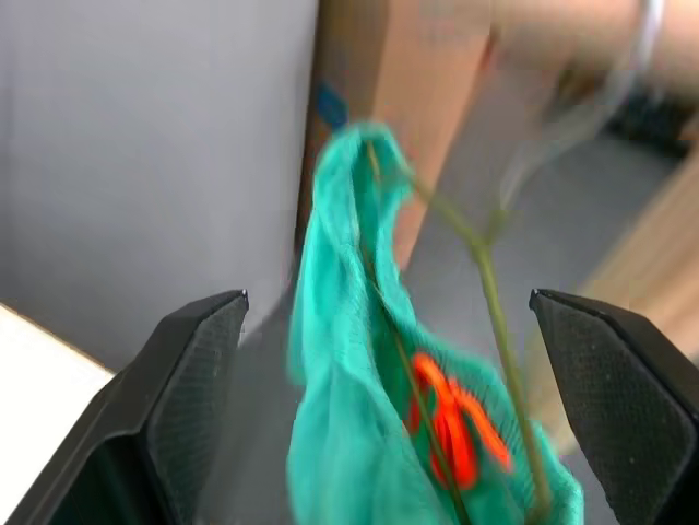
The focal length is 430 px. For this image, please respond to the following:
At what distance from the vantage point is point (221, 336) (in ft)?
0.295

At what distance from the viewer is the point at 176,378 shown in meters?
0.067

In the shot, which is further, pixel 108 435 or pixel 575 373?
pixel 575 373

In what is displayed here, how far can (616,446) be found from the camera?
0.247ft

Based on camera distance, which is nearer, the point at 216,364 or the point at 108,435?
the point at 108,435

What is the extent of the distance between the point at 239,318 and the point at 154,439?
0.044 meters

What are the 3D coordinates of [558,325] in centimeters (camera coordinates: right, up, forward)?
(4.8, -1.4, 9.6)

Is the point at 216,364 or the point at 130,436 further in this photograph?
the point at 216,364

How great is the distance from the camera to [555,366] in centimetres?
9.8

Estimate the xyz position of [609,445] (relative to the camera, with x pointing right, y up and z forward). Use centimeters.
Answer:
(4.8, -3.3, 7.8)

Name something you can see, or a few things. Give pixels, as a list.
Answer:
- thin wire hanger [492,284]

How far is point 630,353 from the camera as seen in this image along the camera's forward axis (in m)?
0.072

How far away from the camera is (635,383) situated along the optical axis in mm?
70

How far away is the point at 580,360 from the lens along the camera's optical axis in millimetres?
87

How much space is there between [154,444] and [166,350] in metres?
0.016

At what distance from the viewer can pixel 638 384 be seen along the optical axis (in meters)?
0.069

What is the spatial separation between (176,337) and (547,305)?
3.22 inches
